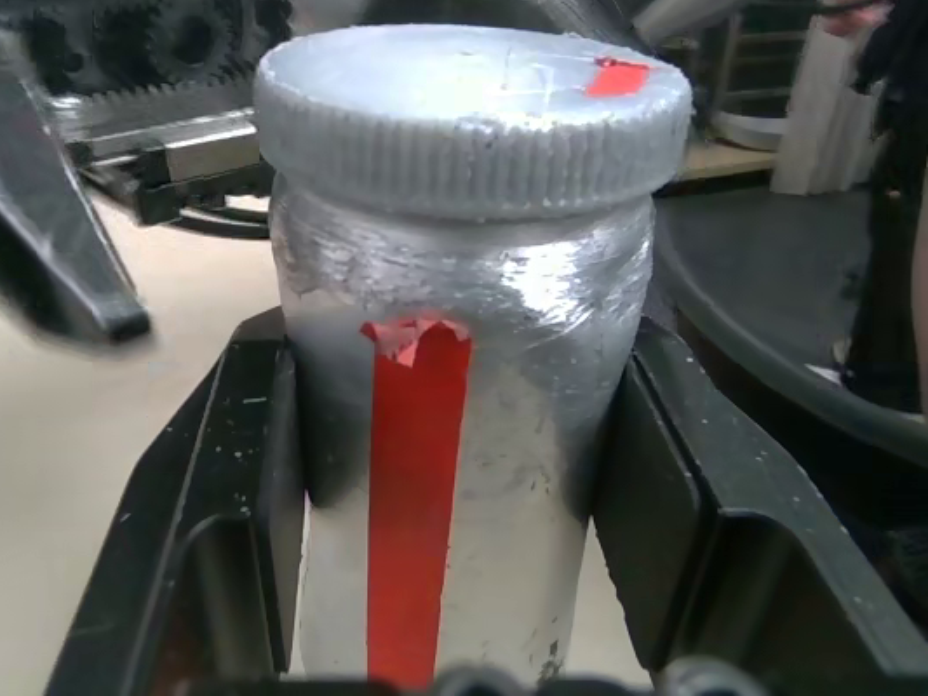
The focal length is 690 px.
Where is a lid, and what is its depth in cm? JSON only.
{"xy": [469, 122], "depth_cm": 5.7}
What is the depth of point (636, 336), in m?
0.080
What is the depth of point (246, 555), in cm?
6.1
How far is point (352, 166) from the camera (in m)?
0.061
